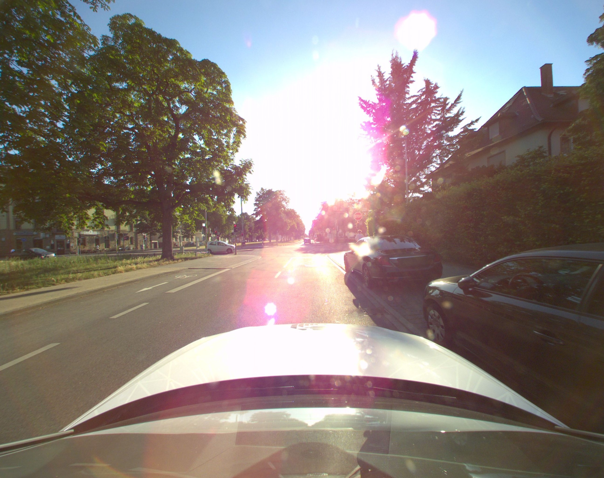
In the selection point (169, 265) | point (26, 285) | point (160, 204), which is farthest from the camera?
point (160, 204)

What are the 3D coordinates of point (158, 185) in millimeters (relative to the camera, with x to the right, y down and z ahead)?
(-9313, -3207, 14216)

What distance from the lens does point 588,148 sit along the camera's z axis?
4.96 metres

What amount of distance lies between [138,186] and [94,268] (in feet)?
22.3

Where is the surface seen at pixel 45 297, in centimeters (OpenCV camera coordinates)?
(-640, 144, 554)

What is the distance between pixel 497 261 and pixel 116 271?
506 inches

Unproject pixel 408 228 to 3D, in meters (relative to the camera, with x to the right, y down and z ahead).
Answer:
(5.92, -0.51, 13.14)

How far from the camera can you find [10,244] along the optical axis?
42397 mm

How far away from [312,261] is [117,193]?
43.0ft

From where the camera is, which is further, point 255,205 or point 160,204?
point 255,205

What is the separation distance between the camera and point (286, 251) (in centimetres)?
2501

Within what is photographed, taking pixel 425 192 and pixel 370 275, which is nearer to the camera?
pixel 370 275

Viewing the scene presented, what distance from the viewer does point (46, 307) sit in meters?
4.93

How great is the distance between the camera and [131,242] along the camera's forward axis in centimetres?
6035

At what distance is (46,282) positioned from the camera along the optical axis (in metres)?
7.28

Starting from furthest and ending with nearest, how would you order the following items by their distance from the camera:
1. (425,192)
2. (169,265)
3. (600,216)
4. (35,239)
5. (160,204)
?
(35,239) > (425,192) > (160,204) > (169,265) > (600,216)

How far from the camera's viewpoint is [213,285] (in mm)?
7325

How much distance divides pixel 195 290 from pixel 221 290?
2.42 ft

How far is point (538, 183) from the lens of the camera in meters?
5.75

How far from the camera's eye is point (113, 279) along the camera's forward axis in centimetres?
778

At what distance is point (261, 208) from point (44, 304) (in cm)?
4794

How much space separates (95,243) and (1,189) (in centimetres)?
5676

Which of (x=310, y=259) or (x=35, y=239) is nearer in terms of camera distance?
(x=310, y=259)
